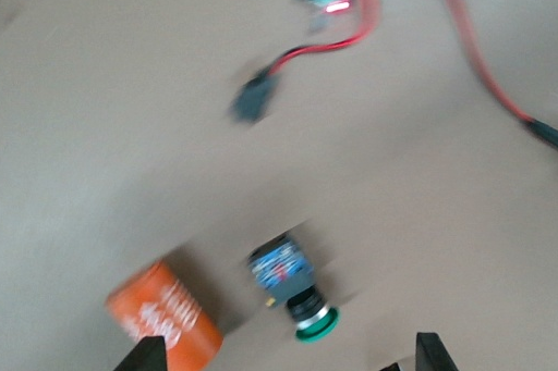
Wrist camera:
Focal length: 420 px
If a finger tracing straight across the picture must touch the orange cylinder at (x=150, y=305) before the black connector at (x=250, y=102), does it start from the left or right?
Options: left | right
left
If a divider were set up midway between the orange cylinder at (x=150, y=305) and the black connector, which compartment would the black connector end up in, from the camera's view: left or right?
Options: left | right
right
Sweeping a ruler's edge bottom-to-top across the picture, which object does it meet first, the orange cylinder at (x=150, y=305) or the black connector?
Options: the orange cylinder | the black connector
the orange cylinder
